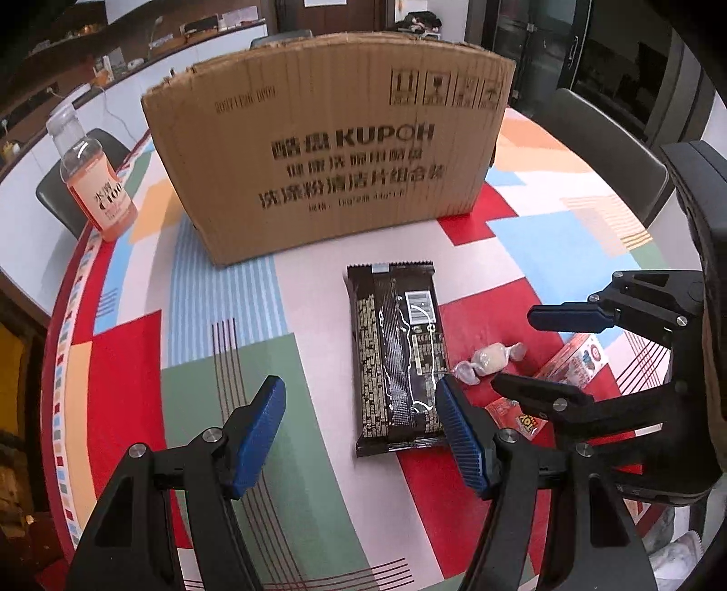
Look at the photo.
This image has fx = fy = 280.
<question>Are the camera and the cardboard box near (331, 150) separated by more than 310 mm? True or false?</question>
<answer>False</answer>
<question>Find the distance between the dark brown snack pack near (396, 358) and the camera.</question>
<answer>157 mm</answer>
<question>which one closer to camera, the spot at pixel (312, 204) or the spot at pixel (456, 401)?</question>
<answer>The spot at pixel (456, 401)</answer>
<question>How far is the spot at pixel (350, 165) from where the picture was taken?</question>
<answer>162 mm</answer>
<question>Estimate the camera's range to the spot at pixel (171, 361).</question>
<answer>170 mm</answer>
